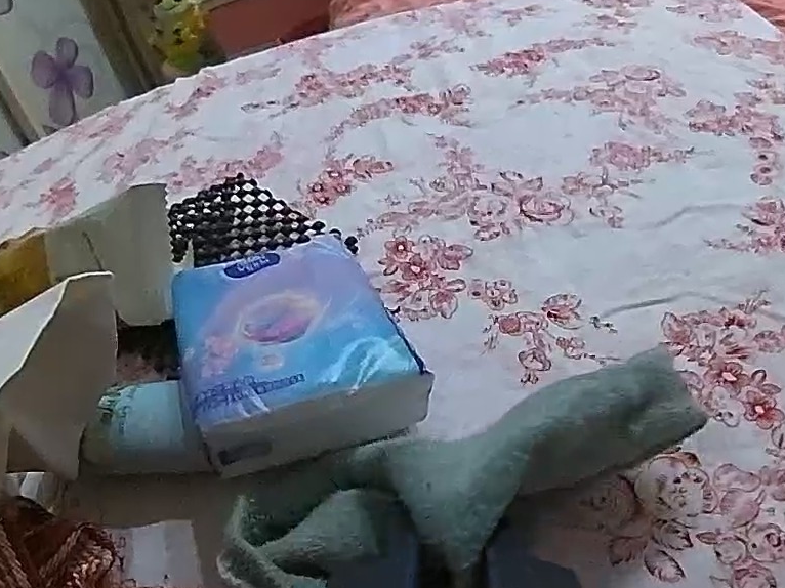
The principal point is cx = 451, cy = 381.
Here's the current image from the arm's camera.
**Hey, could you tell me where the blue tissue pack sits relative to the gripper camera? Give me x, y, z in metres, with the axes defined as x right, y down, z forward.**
(-0.035, 0.001, 0.139)

